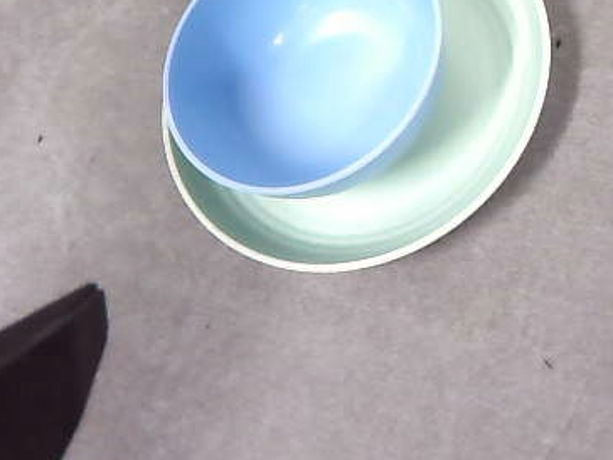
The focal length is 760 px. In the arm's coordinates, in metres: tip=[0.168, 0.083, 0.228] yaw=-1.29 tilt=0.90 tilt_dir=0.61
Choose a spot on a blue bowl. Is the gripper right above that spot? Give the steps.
Blue bowl: pixel (300, 66)
Where the gripper would land: (581, 430)
Error right in the image ≈ -0.124 m
Error up in the image ≈ 0.179 m
Image right, in the arm's axes = (cos(yaw), sin(yaw)) = (cos(-1.29), sin(-1.29)) = (0.277, -0.961)
Image up, in the arm's axes = (-sin(yaw), cos(yaw)) = (0.961, 0.277)
Move = error right * image right + error up * image up = -0.124 * (0.277, -0.961) + 0.179 * (0.961, 0.277) = (0.138, 0.169) m
Goal = tip + move = (0.168, 0.083) + (0.138, 0.169) = (0.306, 0.252) m
Distance to move = sqrt(0.138^2 + 0.169^2) = 0.218 m
Lined up (within 0.02 m)? 0.218 >= 0.02, so no
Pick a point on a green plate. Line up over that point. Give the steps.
Green plate: pixel (495, 51)
Where the gripper would land: (581, 430)
Error right in the image ≈ -0.021 m
Error up in the image ≈ 0.172 m
Image right, in the arm's axes = (cos(yaw), sin(yaw)) = (cos(-1.29), sin(-1.29)) = (0.277, -0.961)
Image up, in the arm's axes = (-sin(yaw), cos(yaw)) = (0.961, 0.277)
Move = error right * image right + error up * image up = -0.021 * (0.277, -0.961) + 0.172 * (0.961, 0.277) = (0.159, 0.068) m
Goal = tip + move = (0.168, 0.083) + (0.159, 0.068) = (0.327, 0.151) m
Distance to move = sqrt(0.159^2 + 0.068^2) = 0.173 m
Lined up before moving (within 0.02 m)? 0.173 >= 0.02, so no
